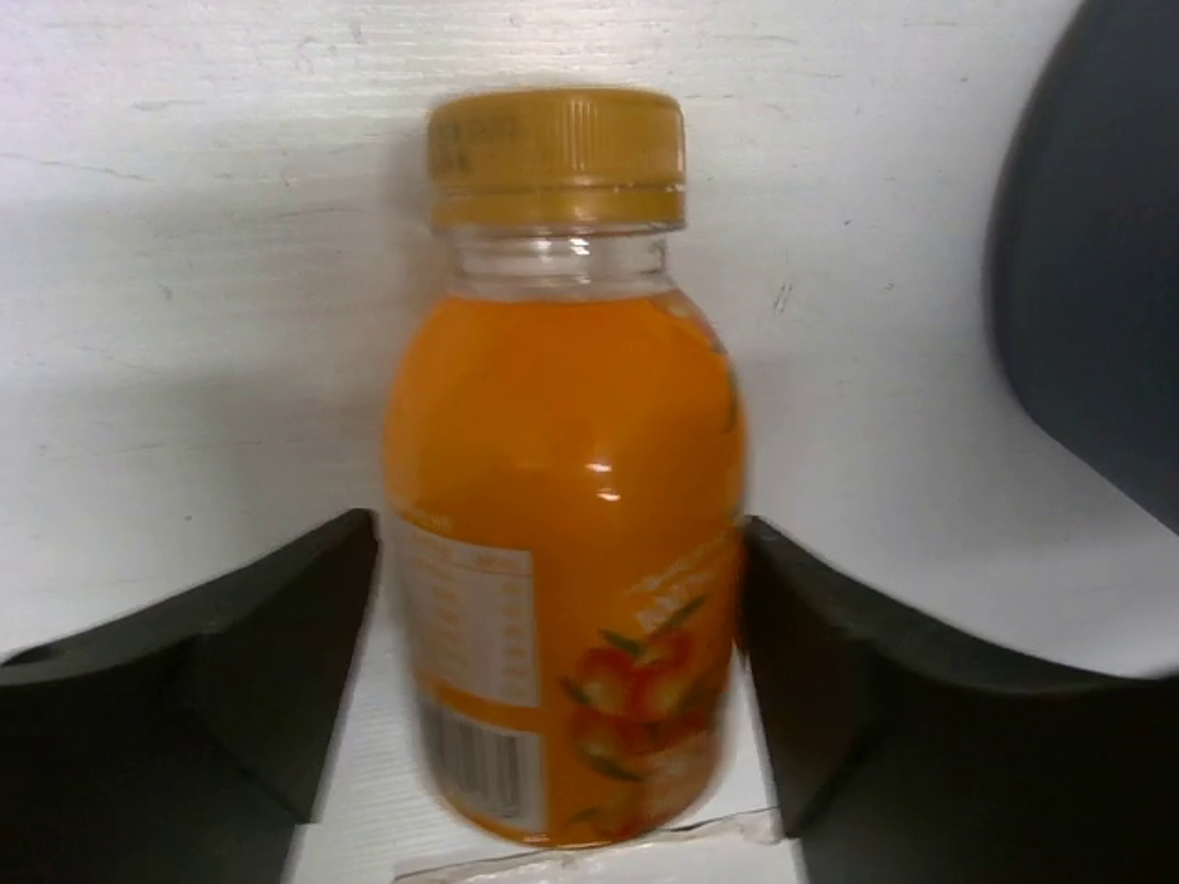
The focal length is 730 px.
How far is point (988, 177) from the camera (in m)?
0.151
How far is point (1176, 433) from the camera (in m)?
0.133
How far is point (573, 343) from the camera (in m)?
0.101
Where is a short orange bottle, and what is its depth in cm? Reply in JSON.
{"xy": [562, 535], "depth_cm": 9.8}
